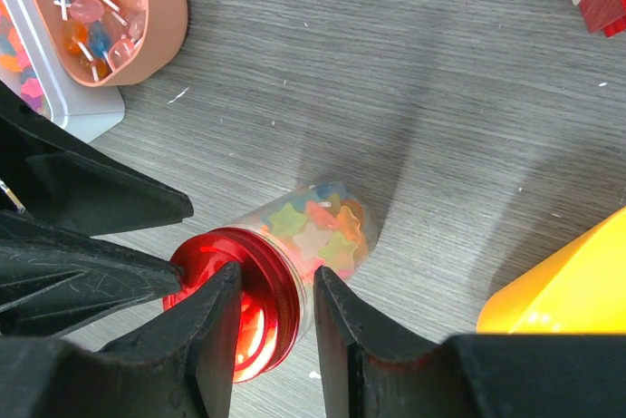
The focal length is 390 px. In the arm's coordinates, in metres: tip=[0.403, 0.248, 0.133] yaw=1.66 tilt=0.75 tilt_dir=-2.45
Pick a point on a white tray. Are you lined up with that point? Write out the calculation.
White tray: at (54, 91)
Where the gripper would land, going straight down: (284, 264)
Offset right in the picture ≈ -0.211 m
Offset up in the picture ≈ 0.072 m
Picture right, in the arm's axes = (cos(yaw), sin(yaw)) = (cos(1.66), sin(1.66)) = (-0.089, 0.996)
Picture up, in the arm's axes = (-sin(yaw), cos(yaw)) = (-0.996, -0.089)
Move = offset right · picture right + offset up · picture up = -0.211 · (-0.089, 0.996) + 0.072 · (-0.996, -0.089) = (-0.053, -0.217) m
Goal = tip + move = (0.403, 0.248) + (-0.053, -0.217) = (0.350, 0.031) m
Length of the move = √((-0.053)² + (-0.217)²) = 0.223 m
Lined up (within 0.02 m)? 0.223 ≥ 0.02, so no
